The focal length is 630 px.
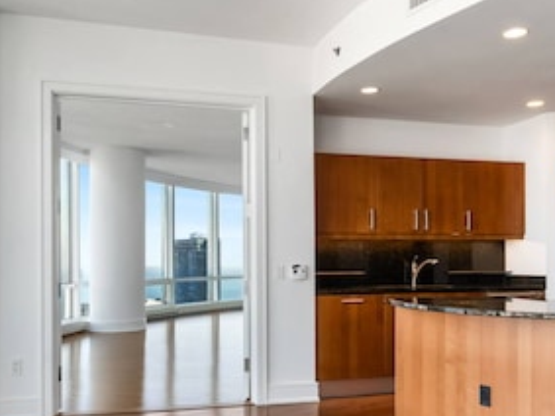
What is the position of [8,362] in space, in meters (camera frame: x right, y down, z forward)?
(-1.90, 1.10, 4.43)

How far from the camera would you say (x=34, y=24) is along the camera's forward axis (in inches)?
184

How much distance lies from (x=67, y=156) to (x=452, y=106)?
20.2 feet

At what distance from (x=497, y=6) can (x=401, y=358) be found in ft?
7.20

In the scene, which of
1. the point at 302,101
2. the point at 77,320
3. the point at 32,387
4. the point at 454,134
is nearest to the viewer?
the point at 32,387

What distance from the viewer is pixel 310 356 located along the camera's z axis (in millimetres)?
5107

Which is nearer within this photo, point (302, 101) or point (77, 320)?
point (302, 101)

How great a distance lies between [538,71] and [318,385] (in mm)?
2962

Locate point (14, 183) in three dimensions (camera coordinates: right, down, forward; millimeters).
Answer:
(-1870, -163, 4539)

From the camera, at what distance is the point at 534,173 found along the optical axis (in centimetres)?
621

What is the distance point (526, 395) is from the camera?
3.20m

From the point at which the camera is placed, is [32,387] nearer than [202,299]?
Yes

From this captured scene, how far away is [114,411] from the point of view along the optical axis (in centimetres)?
468

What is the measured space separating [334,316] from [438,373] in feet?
5.26

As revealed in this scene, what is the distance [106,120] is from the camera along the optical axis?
25.0 feet

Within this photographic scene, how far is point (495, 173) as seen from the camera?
6.25m

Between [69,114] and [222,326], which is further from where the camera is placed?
[222,326]

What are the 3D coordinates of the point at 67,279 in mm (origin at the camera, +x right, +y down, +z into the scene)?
(-3200, 1116, 9609)

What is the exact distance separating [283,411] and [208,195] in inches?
342

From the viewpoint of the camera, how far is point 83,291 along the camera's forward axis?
981 centimetres

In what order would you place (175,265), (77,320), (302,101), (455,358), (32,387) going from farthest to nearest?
(175,265)
(77,320)
(302,101)
(32,387)
(455,358)

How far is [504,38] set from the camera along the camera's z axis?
12.6 ft

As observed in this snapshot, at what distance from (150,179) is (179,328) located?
3229 mm
